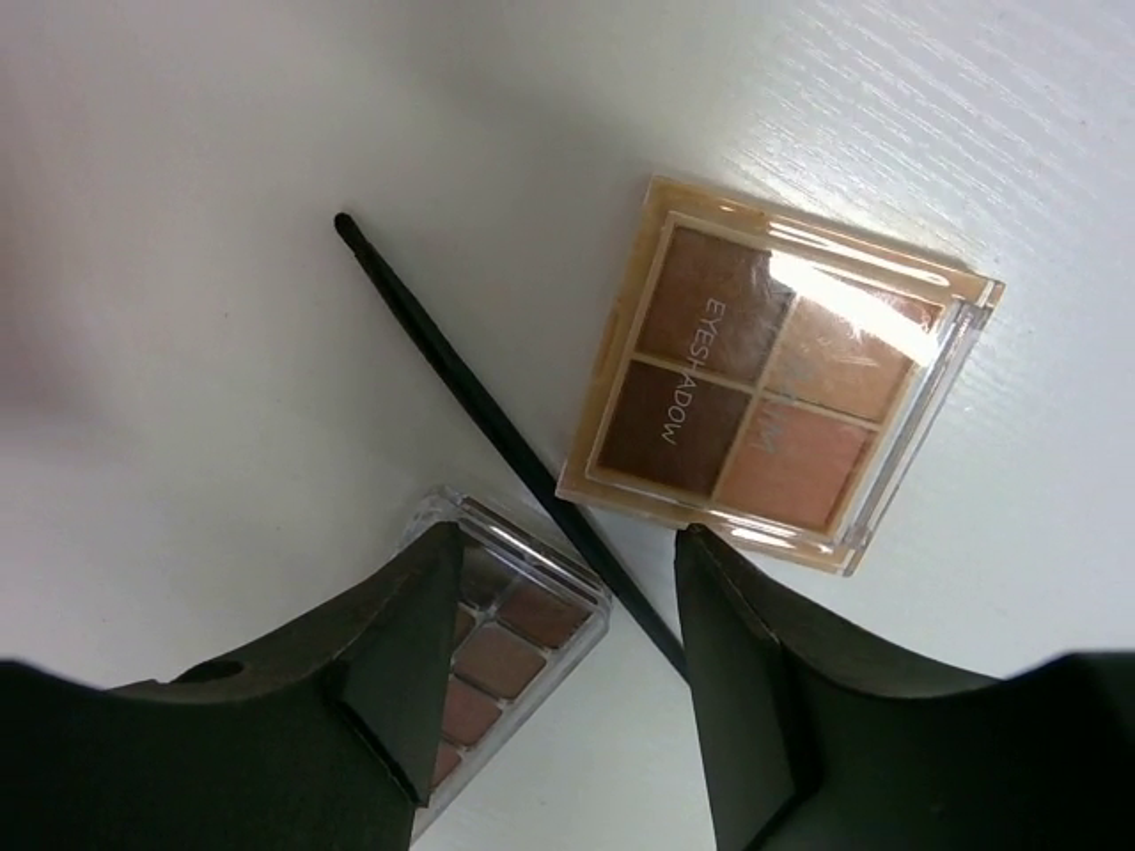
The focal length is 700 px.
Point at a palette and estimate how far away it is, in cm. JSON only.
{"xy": [782, 355], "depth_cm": 13.8}
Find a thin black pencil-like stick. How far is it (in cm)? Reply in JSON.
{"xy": [396, 293], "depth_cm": 14.0}
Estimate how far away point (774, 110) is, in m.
0.124
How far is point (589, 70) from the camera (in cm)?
12.3
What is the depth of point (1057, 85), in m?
0.120
